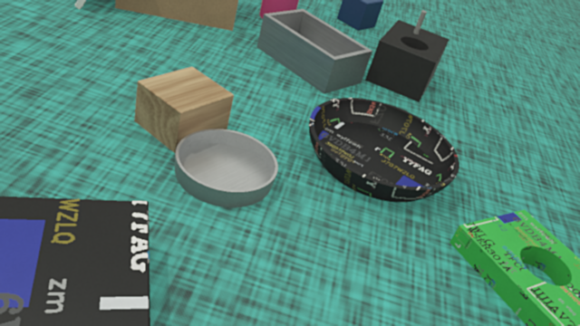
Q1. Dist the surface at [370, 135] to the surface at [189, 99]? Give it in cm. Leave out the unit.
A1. 13

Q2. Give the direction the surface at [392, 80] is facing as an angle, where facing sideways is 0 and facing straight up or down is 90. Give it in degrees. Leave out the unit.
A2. 0

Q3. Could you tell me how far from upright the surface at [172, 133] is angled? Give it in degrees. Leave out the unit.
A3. 0

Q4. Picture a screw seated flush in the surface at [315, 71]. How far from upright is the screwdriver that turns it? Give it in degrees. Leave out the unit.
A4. 90

